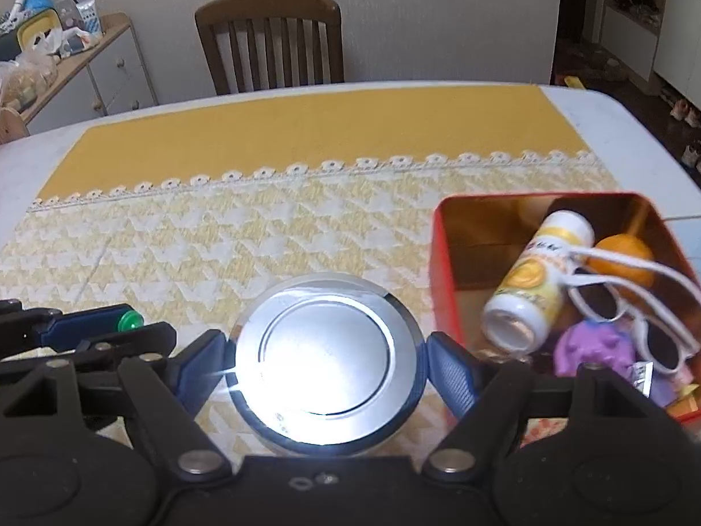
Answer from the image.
To widen the gap between the purple toy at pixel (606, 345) and the silver lid by moving only the silver lid, should it be shoved left or right in the image?
left

If a flashlight at the white bottle at pixel (523, 309) were aimed straight at the silver lid, which way across the photo would its beam point, left or right?
left

If the purple toy and the silver lid were towed in a line straight toward the camera, would the silver lid be in front?
yes

Suppose the picture is rotated 270 degrees clockwise. Is the white bottle at pixel (523, 309) then in the top or bottom half?
top

